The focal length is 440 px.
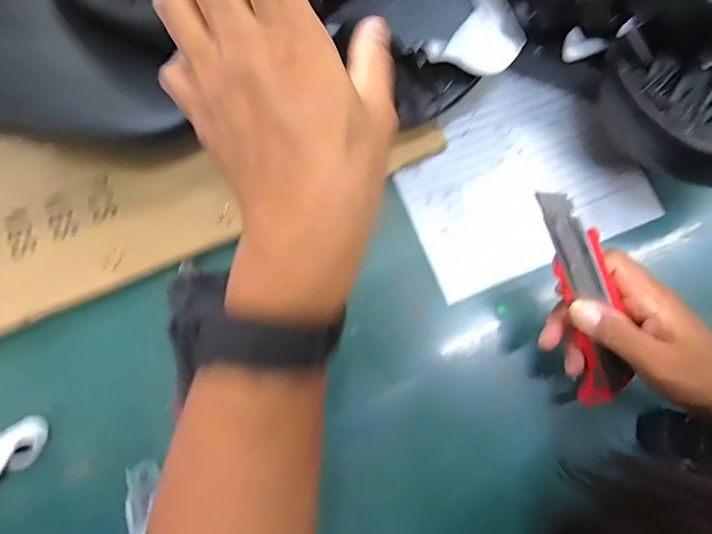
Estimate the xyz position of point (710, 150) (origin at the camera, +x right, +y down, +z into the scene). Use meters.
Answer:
(0.233, -0.076, 0.264)

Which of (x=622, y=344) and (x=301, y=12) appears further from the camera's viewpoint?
(x=622, y=344)

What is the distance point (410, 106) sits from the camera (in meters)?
0.34

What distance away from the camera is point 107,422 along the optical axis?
1.386ft

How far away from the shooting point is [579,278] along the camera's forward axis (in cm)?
25.3

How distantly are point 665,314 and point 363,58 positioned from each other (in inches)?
8.73

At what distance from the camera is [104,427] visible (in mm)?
421

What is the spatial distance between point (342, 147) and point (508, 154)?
272mm

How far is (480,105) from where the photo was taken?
1.311 feet

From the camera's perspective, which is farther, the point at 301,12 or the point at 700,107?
the point at 700,107

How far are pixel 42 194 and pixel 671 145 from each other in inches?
19.33

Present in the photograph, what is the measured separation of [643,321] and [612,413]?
0.12 metres

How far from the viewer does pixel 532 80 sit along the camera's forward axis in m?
0.40

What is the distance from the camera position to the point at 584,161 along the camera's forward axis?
37.2 centimetres

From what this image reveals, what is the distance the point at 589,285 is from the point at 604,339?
0.110 ft

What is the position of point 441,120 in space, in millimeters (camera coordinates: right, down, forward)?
(81, -135, 399)

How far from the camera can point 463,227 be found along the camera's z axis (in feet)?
1.25

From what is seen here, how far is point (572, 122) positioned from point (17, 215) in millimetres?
481

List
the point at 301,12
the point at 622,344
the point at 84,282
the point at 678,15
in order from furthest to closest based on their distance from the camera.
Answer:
the point at 84,282
the point at 678,15
the point at 622,344
the point at 301,12

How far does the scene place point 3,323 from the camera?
39.0 cm

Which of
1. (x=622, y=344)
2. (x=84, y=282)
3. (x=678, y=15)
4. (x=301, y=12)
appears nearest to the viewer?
(x=301, y=12)

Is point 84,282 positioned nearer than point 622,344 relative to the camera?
No

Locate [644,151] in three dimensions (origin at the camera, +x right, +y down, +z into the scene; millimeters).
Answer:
(215, -86, 304)
